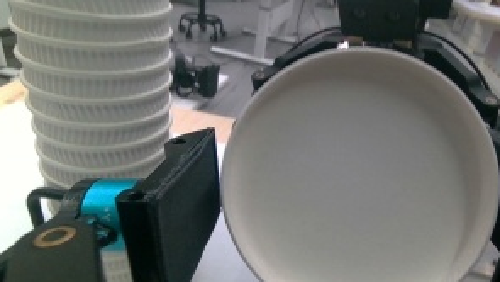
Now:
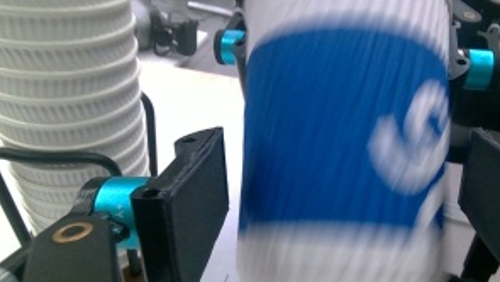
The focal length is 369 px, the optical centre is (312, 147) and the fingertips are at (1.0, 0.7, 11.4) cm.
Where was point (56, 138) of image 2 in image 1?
[90, 160]
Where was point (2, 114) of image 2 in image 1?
[46, 135]
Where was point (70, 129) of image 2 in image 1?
[103, 152]
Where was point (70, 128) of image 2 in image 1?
[103, 151]
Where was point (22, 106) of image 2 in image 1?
[65, 128]
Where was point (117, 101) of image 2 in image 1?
[149, 128]
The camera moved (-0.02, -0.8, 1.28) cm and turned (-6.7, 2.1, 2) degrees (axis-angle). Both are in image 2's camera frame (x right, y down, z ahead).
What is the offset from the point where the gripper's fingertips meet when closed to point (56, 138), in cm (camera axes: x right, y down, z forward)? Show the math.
Match in image 1: (90, 160)
Lens distortion: small
With the camera's turn undone = (90, 160) rotated by (6.7, -2.1, -2) degrees = (71, 125)
Shift in x = 71 − 56 = 15 px
Pixels from centre = 71 − 312 = -241 px
Depth = (focal length × move right − pixels from centre × move ahead) ÷ shift = (369 × (-0.02) − (-241) × 1.28) ÷ 15 = (-7.38 − (-308.48)) ÷ 15 = 301.1 ÷ 15 = 20.1 cm
Right of the camera ≈ -14.1 cm
Down from the camera ≈ -0.5 cm
Offset = (right, down, depth) − fingertips = (-14.1, -0.5, 20.1) − (1.0, 0.7, 11.4) = (-15.1, -1.2, 8.7) cm
Between the fingers? no
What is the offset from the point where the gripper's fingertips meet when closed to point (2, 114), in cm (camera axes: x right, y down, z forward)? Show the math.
Match in image 1: (46, 135)
Lens distortion: small
With the camera's turn undone = (46, 135) rotated by (6.7, -2.1, -2) degrees = (21, 100)
Shift in x = 21 − 2 = 19 px
Pixels from centre = 21 − 312 = -291 px
Depth = (focal length × move right − pixels from centre × move ahead) ÷ shift = (369 × (-0.02) − (-291) × 1.28) ÷ 19 = (-7.38 − (-372.48)) ÷ 19 = 365.1 ÷ 19 = 19.2 cm
Right of the camera ≈ -16.3 cm
Down from the camera ≈ -1.7 cm
Offset = (right, down, depth) − fingertips = (-16.3, -1.7, 19.2) − (1.0, 0.7, 11.4) = (-17.3, -2.4, 7.8) cm
Between the fingers? no
